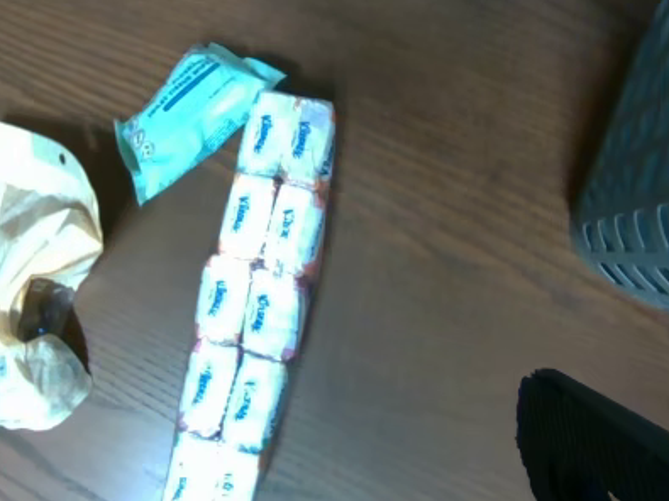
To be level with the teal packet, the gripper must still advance 29 centimetres.
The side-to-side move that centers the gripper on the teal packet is 4 centimetres left.
